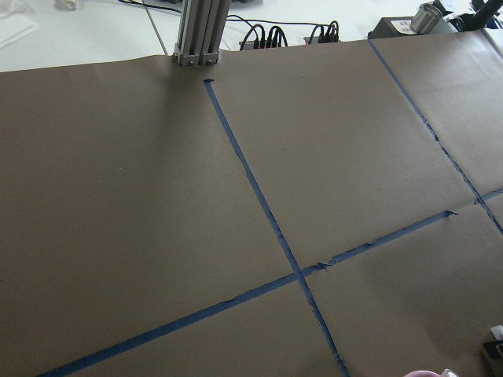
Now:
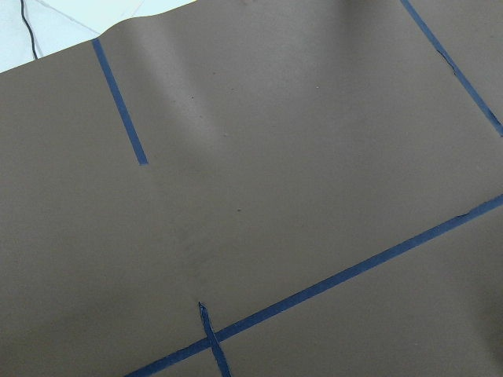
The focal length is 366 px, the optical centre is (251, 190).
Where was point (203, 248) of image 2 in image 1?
out of view
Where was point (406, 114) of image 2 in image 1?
[197, 203]
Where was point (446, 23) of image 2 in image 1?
[248, 131]
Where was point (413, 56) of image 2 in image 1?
[214, 154]
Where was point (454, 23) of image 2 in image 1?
[255, 133]
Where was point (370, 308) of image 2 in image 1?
out of view
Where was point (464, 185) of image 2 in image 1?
[236, 274]
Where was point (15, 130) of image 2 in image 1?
out of view
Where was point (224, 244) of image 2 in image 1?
out of view
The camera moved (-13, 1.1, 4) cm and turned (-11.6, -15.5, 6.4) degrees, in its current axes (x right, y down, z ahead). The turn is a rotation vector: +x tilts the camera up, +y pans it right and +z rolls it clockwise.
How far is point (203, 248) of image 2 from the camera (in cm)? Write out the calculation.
Match in image 1: out of view, so can't triangulate
Depth by eye ≈ 39.4 cm
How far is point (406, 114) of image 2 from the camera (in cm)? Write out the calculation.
Match in image 1: (197, 203)
Lens distortion: small
Corrected for the turn = (197, 203) rotated by (11.6, 15.5, -6.4) degrees = (294, 129)
Parallax in x = 294 - 406 = -112 px
Pixels from centre = 294 - 251 = 43 px
Depth = (focal length × move right - pixels from centre × move ahead) / parallax = (366 × (-13) - 43 × 4) / (-112) = (-4758 - 172) / (-112) = -4930 / (-112) = 44.0 cm
